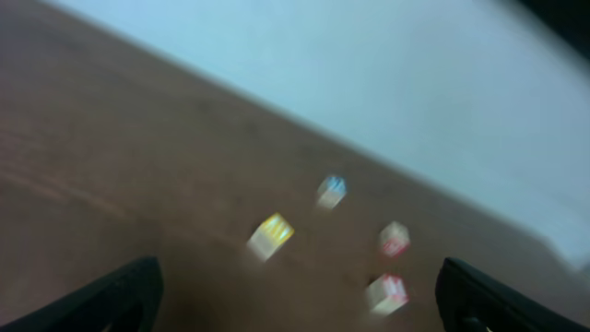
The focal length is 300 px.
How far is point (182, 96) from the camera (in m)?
0.470
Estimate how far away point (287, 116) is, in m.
0.610
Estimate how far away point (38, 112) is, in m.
0.312
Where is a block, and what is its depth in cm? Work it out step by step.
Pixel: (275, 231)
Opposite edges: (254, 252), (285, 221)
Apparent size = sqrt((285 - 254)**2 + (252 - 221)**2) = 44 px
True size ~ 4.9 cm
Distance from the camera = focal length * true size / apparent size = 300 * 4.9 / 44 = 33.4 cm
